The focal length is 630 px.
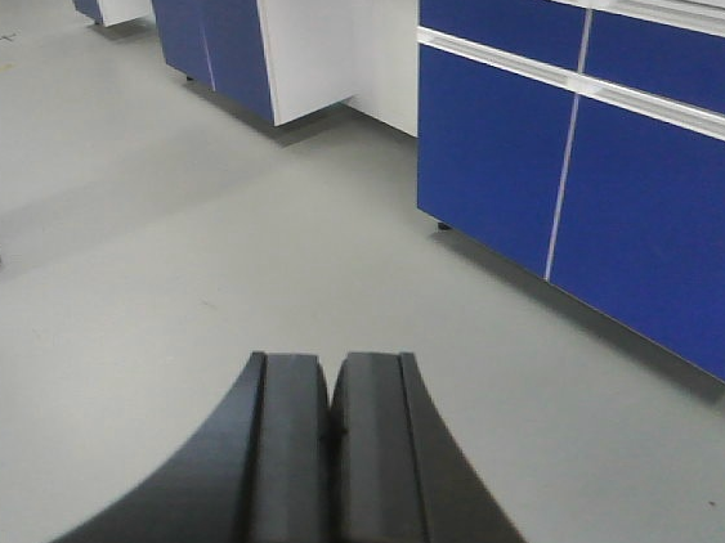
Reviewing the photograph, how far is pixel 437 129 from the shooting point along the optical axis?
55.15 inches

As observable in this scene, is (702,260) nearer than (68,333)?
Yes

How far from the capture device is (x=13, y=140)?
2229mm

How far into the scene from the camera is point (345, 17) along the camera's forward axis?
187.3cm

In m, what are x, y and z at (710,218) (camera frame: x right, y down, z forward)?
(0.539, -0.084, 1.015)

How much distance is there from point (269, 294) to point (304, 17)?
2.750ft

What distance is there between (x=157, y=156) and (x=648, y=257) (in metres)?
1.556

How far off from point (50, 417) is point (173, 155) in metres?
1.070

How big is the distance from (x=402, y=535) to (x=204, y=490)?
0.082ft

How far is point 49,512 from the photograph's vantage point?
1081mm

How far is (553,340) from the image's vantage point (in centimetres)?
133.7

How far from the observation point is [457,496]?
0.085 meters

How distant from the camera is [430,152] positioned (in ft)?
4.545

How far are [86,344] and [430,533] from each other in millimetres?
1477

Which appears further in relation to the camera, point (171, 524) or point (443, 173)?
point (443, 173)

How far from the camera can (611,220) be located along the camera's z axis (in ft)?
3.769

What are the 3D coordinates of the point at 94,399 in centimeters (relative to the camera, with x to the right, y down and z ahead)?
(-54.0, 25.8, 128.5)

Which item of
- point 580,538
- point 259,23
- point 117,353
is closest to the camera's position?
point 580,538

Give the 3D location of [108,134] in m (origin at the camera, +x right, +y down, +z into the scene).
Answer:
(-0.910, -0.492, 2.232)

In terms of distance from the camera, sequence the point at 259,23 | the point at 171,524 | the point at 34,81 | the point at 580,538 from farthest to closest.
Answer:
the point at 34,81
the point at 259,23
the point at 580,538
the point at 171,524

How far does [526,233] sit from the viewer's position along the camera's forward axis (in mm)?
1320

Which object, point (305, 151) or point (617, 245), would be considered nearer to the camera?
point (617, 245)

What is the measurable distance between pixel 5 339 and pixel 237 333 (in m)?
0.532
